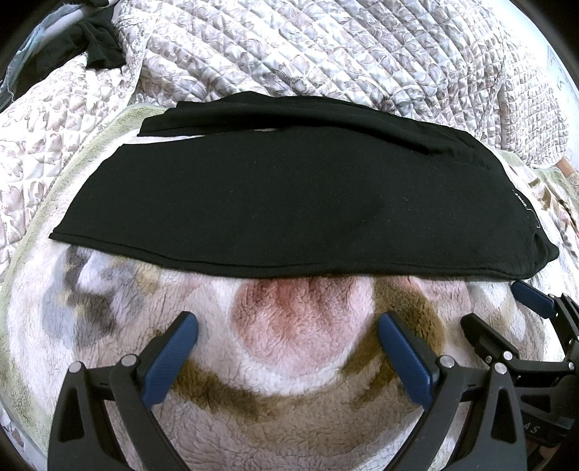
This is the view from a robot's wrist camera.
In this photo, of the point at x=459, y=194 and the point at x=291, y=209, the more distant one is the point at x=459, y=194.
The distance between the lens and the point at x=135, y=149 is 7.7 inches.
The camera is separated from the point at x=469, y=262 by 5.0 inches.
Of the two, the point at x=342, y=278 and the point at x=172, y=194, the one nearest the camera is the point at x=342, y=278.
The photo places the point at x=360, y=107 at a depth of 12.6 inches.
